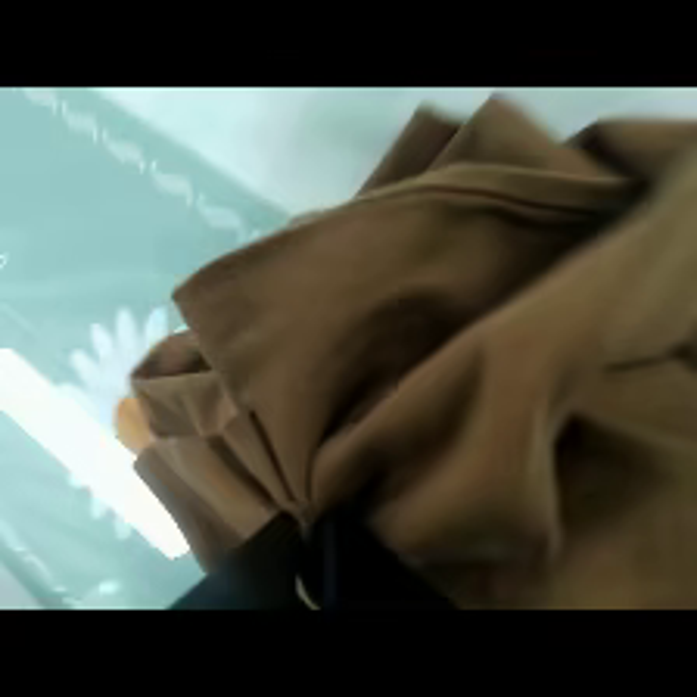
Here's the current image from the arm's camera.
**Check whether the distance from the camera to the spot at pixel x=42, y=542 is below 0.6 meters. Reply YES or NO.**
YES

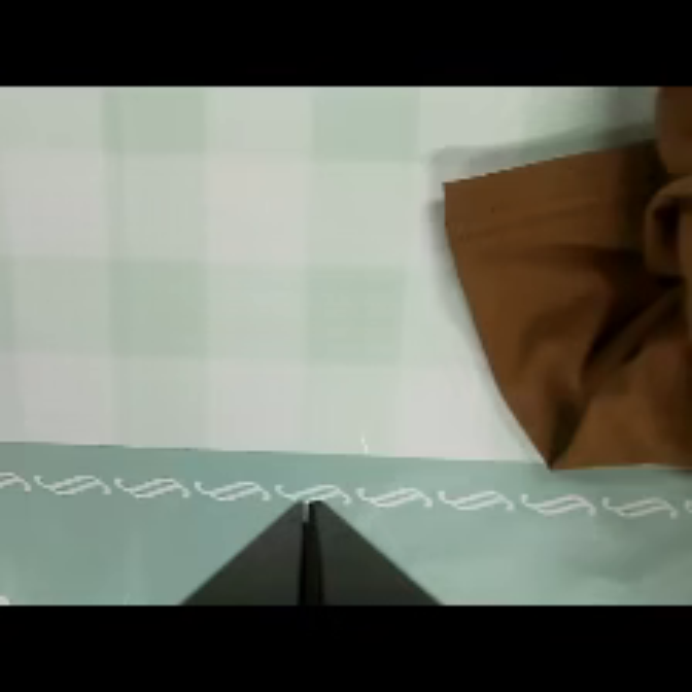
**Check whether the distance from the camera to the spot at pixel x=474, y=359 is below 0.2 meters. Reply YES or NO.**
NO

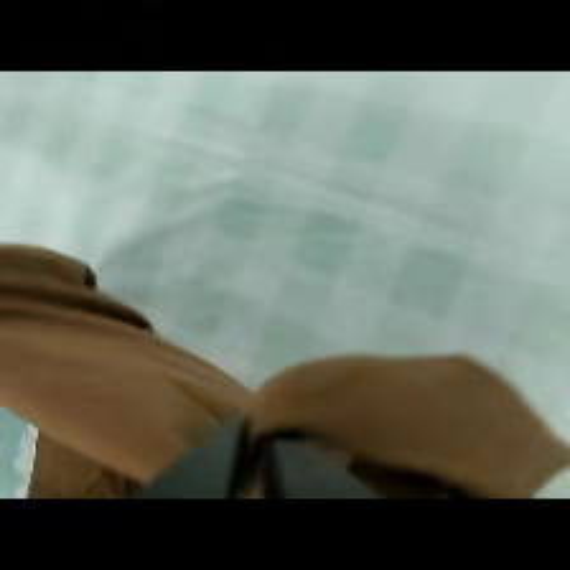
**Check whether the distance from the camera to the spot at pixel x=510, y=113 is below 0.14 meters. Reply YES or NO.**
NO

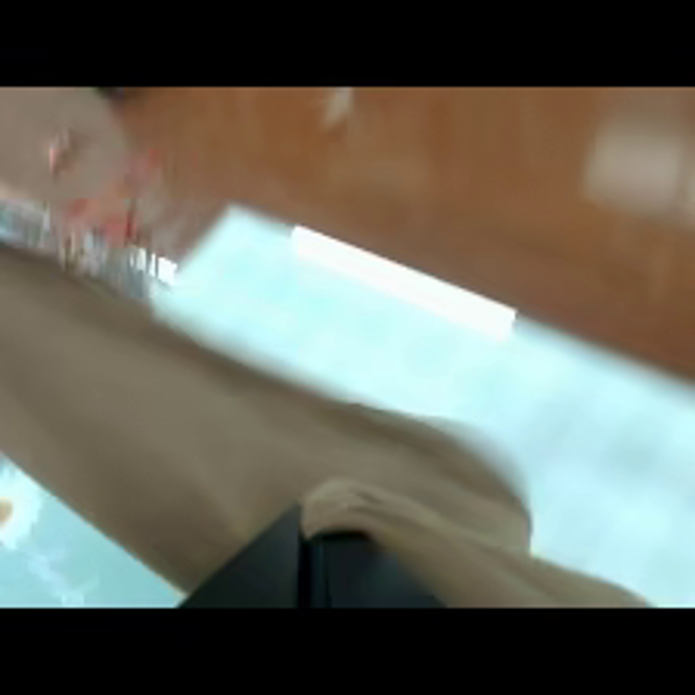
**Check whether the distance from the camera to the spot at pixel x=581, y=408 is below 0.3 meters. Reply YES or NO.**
NO

